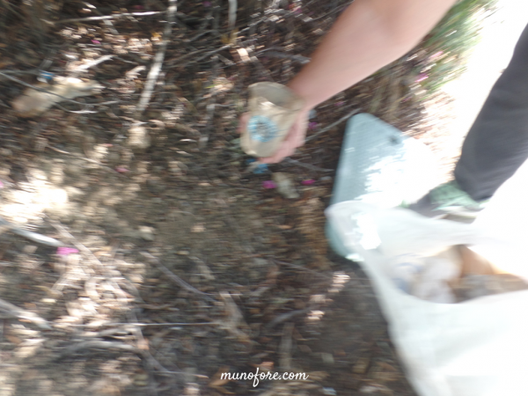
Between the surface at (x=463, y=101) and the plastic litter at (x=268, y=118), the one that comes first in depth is the plastic litter at (x=268, y=118).
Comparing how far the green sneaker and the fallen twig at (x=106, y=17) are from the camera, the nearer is the fallen twig.
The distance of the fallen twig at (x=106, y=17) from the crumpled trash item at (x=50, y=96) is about 22.0 cm.
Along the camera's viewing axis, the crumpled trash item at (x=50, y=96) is 101.4 cm out.
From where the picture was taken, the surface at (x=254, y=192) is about 110.5 cm away.
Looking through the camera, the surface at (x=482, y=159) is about 107.0 cm away.
